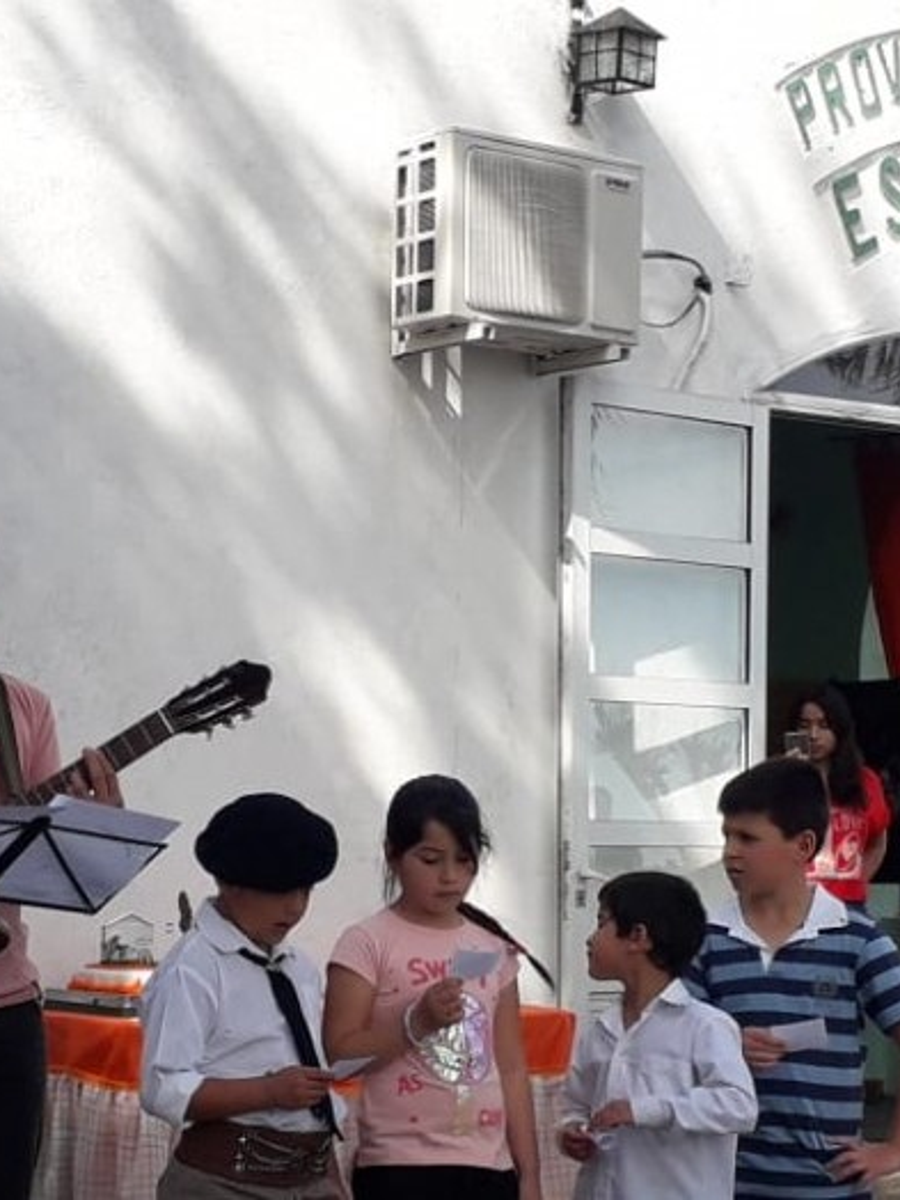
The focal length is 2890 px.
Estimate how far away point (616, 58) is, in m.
8.836
